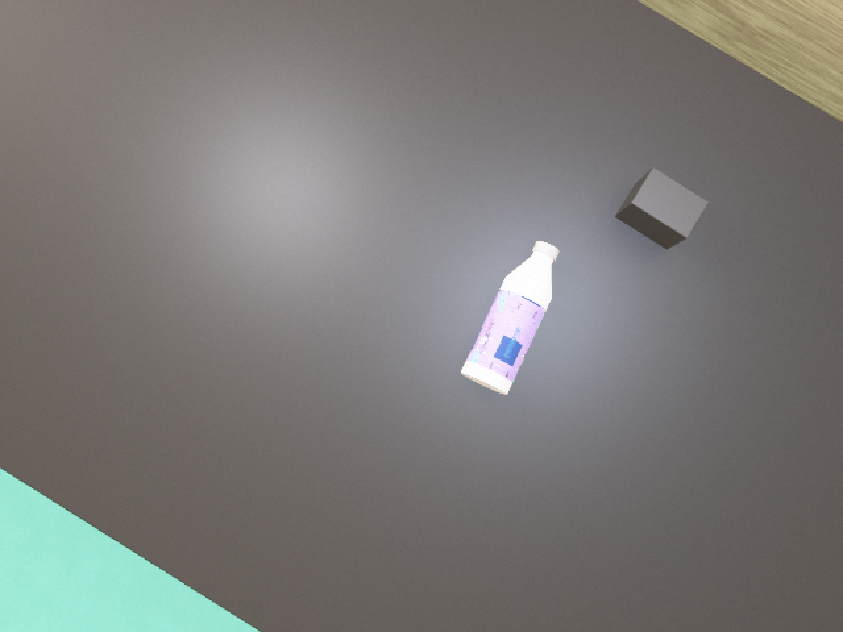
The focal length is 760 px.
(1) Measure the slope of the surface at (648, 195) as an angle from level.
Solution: approx. 0°
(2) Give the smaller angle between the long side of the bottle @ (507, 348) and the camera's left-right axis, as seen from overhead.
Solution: approx. 64°
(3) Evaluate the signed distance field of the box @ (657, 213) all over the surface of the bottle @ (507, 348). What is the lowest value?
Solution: approx. 9.4 centimetres
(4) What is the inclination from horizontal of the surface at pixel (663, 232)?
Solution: approx. 89°
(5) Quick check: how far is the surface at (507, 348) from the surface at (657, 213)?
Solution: approx. 23.7 centimetres
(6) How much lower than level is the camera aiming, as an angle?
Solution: approx. 83°
